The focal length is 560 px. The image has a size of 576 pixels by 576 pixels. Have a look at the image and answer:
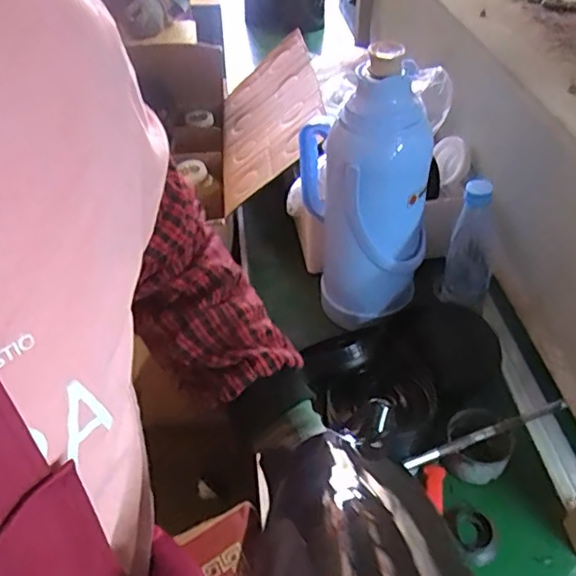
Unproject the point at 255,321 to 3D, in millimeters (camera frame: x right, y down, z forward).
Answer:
(-26, 27, 458)

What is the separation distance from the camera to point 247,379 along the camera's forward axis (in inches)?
16.85

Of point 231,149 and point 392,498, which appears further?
point 231,149

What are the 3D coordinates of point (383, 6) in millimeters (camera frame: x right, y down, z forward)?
(202, -598, 1195)

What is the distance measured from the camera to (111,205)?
265 millimetres

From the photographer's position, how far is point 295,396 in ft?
1.455

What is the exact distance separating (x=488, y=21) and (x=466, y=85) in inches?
3.55

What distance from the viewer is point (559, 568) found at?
589 mm

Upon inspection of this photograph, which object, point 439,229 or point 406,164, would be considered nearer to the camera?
point 406,164

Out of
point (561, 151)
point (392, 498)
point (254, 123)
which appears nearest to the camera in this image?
point (392, 498)

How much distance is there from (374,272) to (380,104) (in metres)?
0.214

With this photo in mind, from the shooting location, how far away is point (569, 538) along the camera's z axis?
616mm

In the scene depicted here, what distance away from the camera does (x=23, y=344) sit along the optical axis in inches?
8.83

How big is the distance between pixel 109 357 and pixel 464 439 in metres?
0.482

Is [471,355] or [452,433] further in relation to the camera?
[471,355]

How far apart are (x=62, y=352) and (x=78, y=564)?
0.373 feet

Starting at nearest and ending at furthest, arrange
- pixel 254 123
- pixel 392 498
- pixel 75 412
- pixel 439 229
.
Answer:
pixel 75 412, pixel 392 498, pixel 439 229, pixel 254 123

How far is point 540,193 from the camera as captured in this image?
0.671 meters

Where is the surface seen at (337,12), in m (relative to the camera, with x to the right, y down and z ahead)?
(0.165, -0.911, 1.865)

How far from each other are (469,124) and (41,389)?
769 millimetres

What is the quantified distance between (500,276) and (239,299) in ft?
1.544

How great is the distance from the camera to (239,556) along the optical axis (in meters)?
0.625

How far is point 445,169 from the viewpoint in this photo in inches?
34.28
